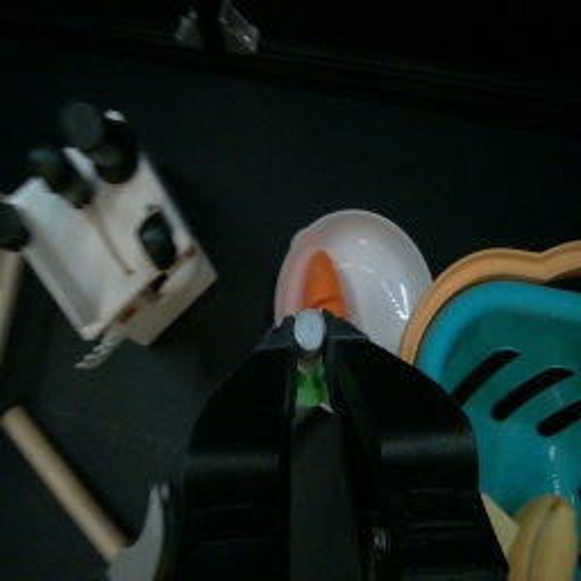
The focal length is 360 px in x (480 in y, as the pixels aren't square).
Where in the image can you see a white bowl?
(364, 264)

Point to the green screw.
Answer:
[309,386]

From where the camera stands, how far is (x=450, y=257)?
35.2cm

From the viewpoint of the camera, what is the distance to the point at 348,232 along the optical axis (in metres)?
0.351

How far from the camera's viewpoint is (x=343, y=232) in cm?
35.1
